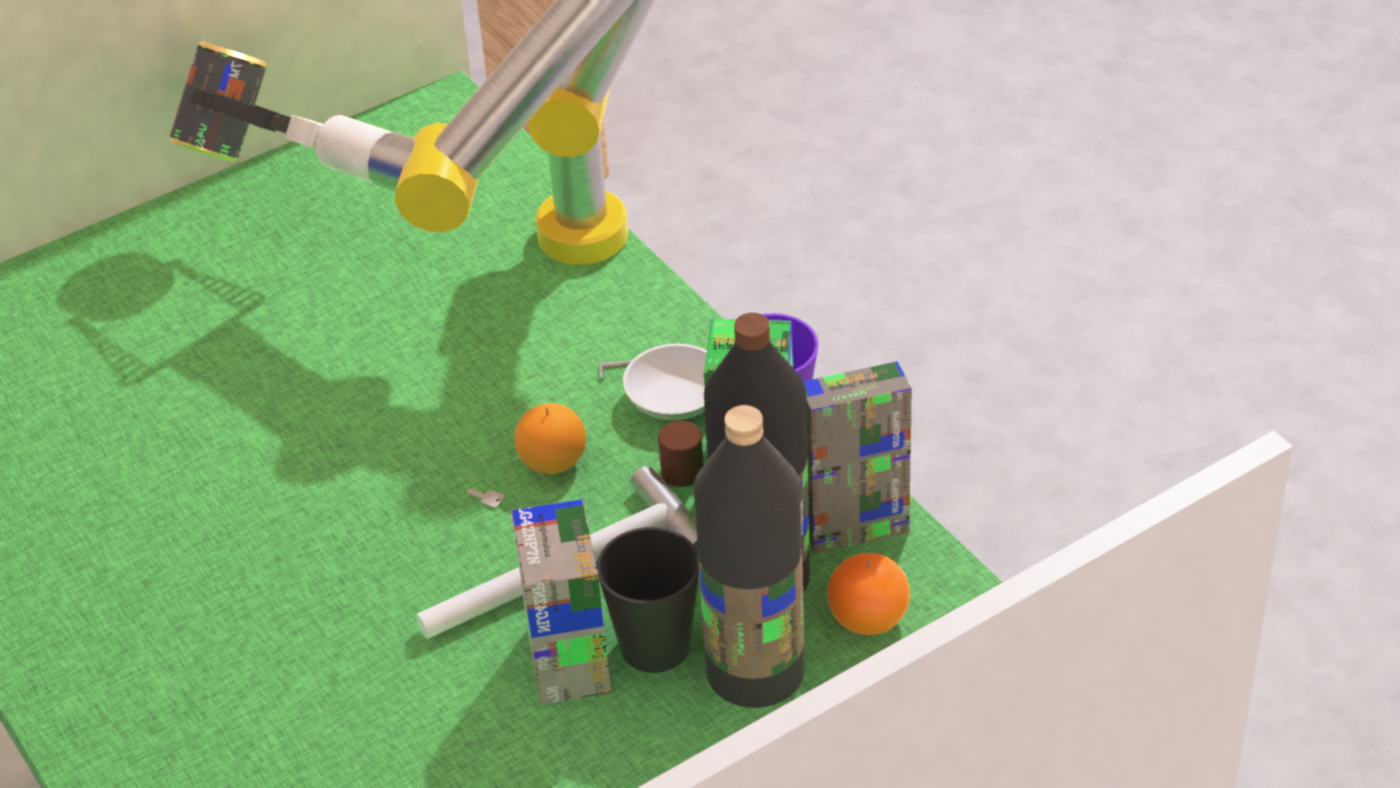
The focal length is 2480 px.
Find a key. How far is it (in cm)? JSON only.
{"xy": [488, 498], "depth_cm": 237.5}
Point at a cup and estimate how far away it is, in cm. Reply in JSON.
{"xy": [649, 578], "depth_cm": 222.5}
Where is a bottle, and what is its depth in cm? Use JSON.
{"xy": [750, 566], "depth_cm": 205.2}
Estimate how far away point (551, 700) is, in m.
2.189
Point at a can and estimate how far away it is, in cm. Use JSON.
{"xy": [224, 82], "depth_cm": 255.5}
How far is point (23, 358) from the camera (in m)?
2.557
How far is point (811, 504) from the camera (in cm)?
226.8
